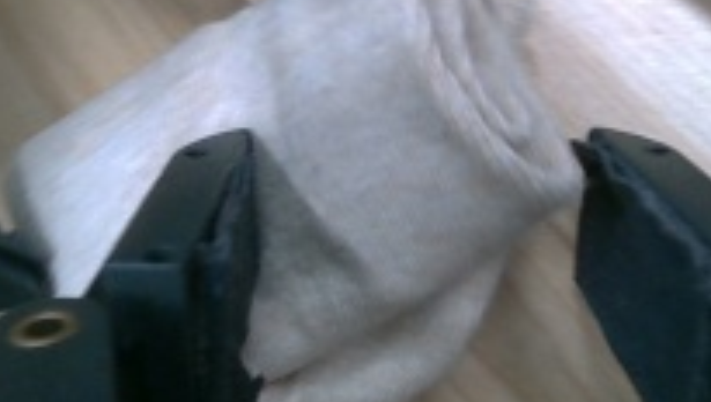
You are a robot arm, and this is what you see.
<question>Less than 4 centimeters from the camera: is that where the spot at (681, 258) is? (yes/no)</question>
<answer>No.</answer>
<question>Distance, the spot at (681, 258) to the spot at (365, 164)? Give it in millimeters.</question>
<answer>~32 millimeters</answer>
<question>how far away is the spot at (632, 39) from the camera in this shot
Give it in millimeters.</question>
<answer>It's roughly 116 millimeters from the lens.</answer>
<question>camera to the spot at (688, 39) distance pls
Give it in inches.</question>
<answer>About 4.5 inches from the camera.</answer>
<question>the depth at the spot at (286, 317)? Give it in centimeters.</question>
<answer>Maybe 8.7 centimeters.</answer>
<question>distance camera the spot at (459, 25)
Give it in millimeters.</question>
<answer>Its depth is about 77 millimeters.</answer>
